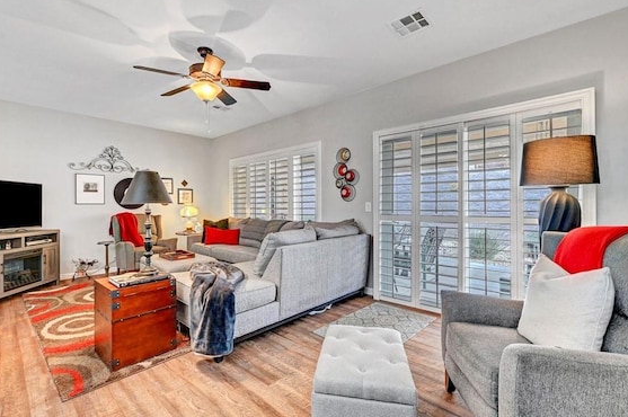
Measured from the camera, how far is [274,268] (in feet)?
9.11

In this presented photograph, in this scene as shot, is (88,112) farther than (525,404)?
Yes

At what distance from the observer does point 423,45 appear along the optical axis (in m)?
2.91

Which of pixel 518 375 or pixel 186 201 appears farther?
pixel 186 201

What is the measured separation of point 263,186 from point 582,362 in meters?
4.89

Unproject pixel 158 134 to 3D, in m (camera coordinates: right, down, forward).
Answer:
(-3.16, -1.49, 5.78)

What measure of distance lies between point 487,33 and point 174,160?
5646 mm

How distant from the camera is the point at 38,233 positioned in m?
3.98

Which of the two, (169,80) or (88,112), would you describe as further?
(88,112)

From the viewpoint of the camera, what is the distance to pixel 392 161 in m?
3.73

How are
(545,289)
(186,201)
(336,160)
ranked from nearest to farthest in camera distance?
(545,289)
(336,160)
(186,201)

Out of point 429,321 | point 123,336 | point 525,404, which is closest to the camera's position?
point 525,404

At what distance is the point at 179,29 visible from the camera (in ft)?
8.15

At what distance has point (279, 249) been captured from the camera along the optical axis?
274 centimetres

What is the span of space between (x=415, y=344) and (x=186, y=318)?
2.04 metres

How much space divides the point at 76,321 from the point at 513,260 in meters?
4.41

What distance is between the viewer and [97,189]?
499 cm

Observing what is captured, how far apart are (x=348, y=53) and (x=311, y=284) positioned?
94.9 inches

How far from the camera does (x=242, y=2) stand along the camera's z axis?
2176mm

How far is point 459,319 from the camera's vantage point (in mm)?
1834

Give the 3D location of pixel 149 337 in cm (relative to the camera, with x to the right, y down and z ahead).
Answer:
(-129, 100, 224)

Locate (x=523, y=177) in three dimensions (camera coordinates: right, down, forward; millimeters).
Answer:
(1561, -234, 2292)

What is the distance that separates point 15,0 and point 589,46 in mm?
4571
